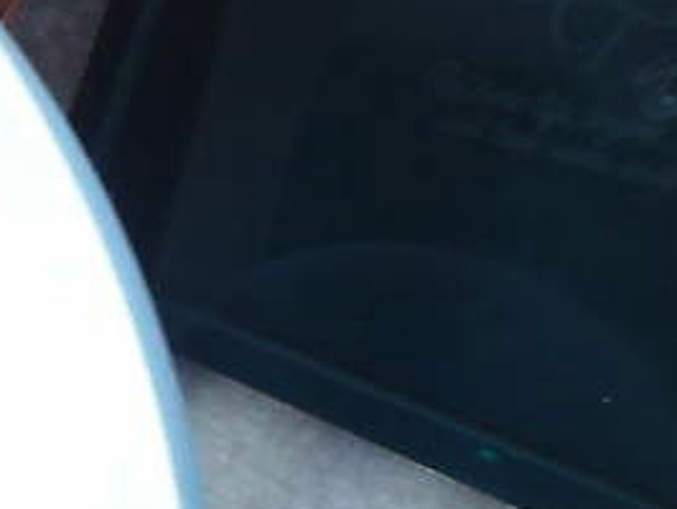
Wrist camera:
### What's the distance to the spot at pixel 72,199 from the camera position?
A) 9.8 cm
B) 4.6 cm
A)

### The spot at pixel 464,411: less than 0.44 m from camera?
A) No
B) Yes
B)

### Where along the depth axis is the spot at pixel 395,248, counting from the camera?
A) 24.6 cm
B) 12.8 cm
A)

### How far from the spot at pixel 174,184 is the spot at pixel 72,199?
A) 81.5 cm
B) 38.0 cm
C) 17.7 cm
C)

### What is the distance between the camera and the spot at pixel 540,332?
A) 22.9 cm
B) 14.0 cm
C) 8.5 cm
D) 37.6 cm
A)

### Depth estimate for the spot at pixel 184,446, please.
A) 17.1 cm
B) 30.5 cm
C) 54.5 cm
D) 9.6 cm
D)

